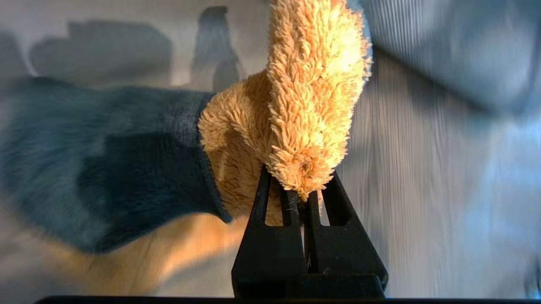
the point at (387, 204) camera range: 425 millimeters
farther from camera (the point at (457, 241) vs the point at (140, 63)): the point at (457, 241)
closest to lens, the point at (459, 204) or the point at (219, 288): the point at (219, 288)
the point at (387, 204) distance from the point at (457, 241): 176 millimeters
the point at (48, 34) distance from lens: 158 millimeters
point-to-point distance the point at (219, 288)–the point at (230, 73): 206 millimeters
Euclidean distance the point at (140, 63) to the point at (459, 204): 522 millimeters
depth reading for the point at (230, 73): 225 millimeters
